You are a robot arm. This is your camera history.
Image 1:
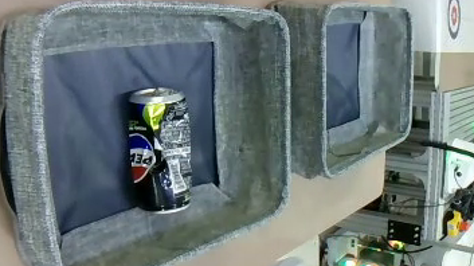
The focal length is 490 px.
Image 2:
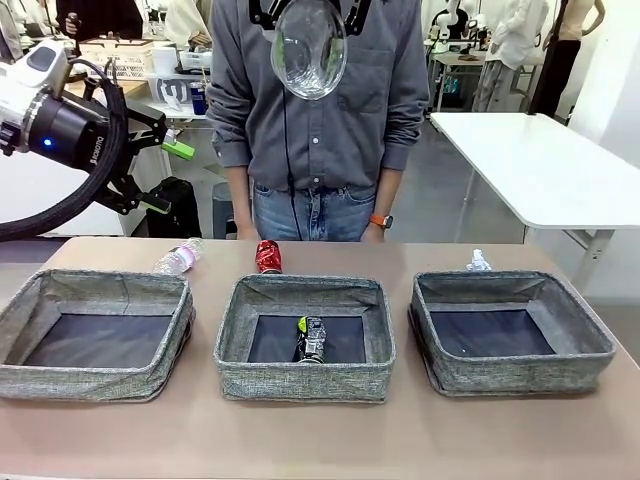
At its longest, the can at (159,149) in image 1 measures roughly 11.4 centimetres.
